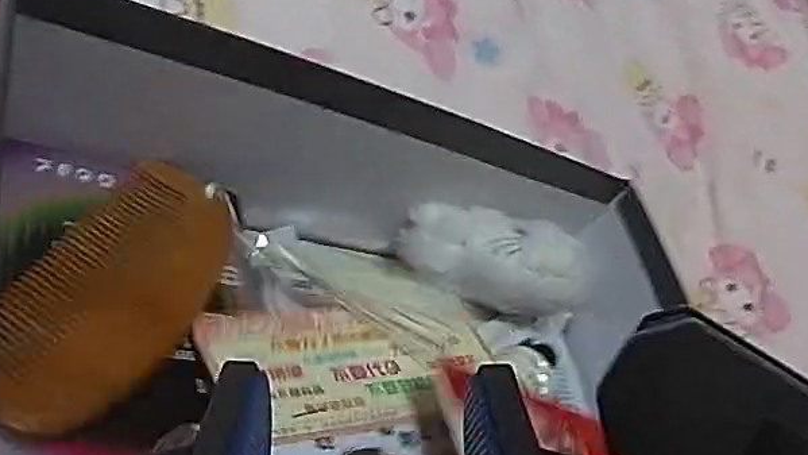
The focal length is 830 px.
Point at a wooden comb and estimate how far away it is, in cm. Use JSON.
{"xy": [100, 354], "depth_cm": 23.6}
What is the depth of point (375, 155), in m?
0.328
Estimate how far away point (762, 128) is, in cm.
66.5
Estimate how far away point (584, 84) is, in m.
0.603
